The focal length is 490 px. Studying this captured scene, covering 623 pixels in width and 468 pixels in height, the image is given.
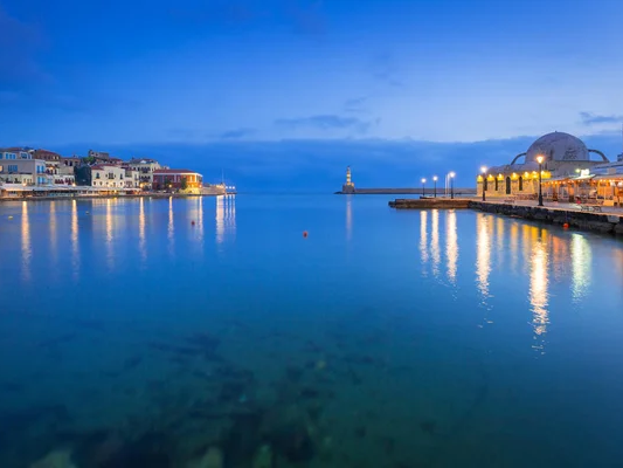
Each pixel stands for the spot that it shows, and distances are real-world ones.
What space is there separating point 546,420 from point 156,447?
4.58m

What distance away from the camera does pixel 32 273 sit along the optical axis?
16797 millimetres

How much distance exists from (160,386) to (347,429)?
2.84m

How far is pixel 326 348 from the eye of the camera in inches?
341

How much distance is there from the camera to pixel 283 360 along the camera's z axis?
7.99 metres

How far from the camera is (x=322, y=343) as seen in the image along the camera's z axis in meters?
8.94

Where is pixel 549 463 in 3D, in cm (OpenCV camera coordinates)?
(246, 237, 510)

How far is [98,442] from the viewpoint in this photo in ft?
17.6

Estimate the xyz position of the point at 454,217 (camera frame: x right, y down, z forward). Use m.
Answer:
(13.57, -1.61, 46.83)

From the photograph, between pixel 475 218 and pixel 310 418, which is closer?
pixel 310 418

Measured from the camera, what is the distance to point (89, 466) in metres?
4.93

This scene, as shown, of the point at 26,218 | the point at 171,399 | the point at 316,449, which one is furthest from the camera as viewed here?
the point at 26,218

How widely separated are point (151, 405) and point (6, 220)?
4067 centimetres

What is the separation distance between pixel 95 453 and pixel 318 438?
7.92 feet

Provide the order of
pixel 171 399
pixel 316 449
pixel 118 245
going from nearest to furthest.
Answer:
pixel 316 449 → pixel 171 399 → pixel 118 245

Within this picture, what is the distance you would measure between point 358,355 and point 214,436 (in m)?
3.40

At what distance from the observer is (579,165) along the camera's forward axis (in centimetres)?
5850

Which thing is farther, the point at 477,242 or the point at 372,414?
the point at 477,242

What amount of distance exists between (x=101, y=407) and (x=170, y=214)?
48328 millimetres

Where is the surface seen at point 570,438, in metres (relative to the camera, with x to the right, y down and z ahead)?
(2.93, 2.31, 5.60)

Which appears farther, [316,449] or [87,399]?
[87,399]

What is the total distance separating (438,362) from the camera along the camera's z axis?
802 cm

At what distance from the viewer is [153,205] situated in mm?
75965
